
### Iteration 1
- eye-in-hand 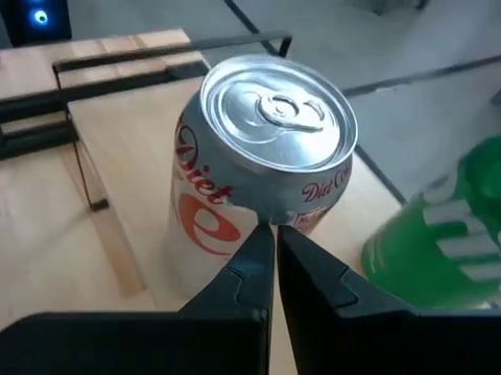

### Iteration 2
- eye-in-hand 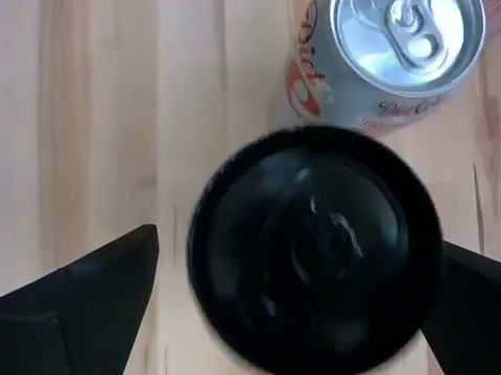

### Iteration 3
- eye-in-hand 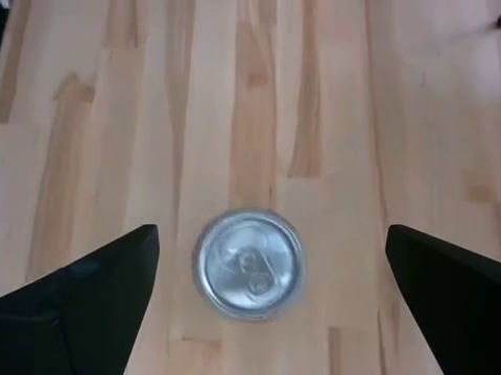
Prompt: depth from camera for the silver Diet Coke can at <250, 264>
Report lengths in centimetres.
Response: 17.4cm.

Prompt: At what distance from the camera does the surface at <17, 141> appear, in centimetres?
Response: 30.6cm.

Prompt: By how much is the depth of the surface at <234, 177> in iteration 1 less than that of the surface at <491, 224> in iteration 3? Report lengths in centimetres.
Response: 19.8cm.

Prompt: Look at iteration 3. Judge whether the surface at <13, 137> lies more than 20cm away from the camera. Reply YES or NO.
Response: YES.

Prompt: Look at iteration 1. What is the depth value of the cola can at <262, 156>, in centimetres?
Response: 11.3cm.

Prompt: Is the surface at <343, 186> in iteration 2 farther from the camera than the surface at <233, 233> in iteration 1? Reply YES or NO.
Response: NO.

